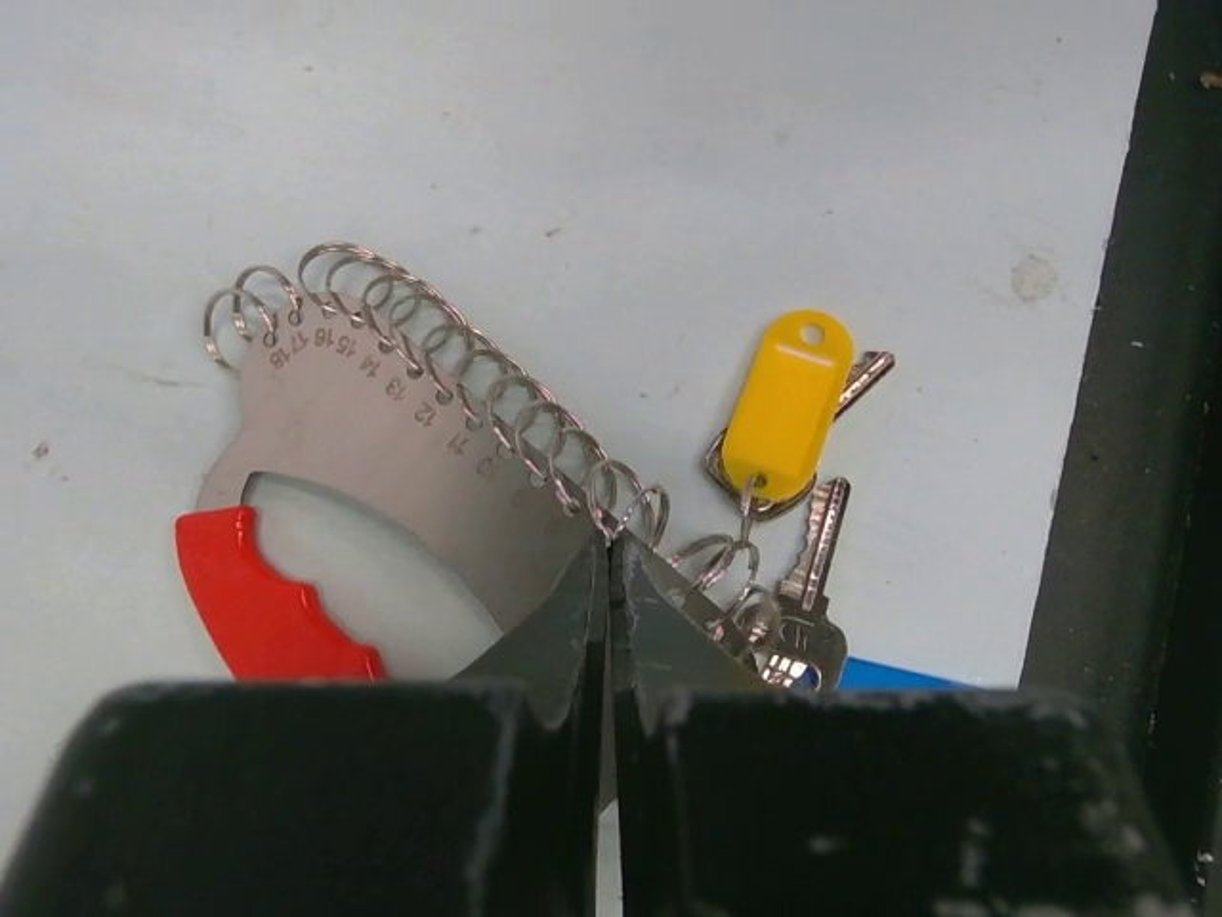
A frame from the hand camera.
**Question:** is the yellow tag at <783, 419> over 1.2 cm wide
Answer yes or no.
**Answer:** Yes.

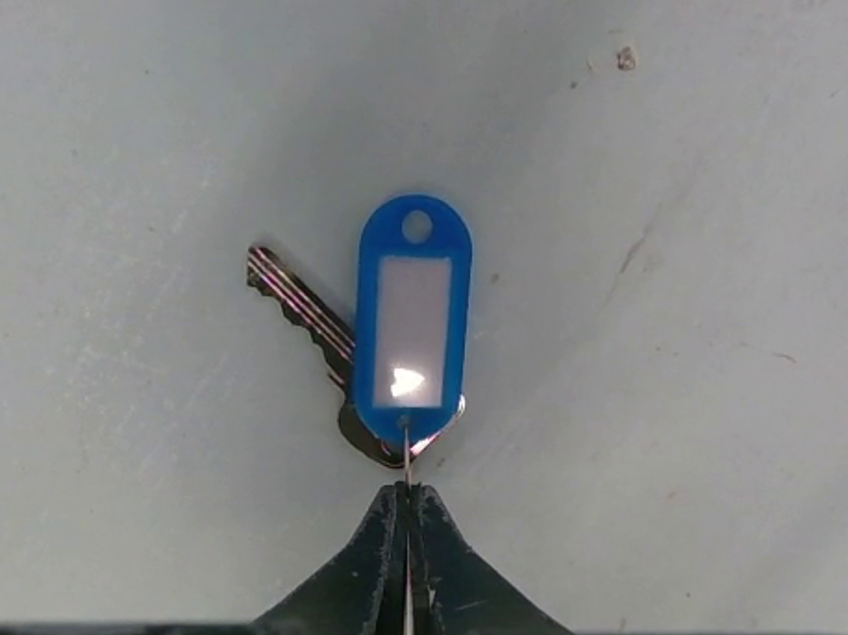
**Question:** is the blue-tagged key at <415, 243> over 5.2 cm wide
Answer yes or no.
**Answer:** No.

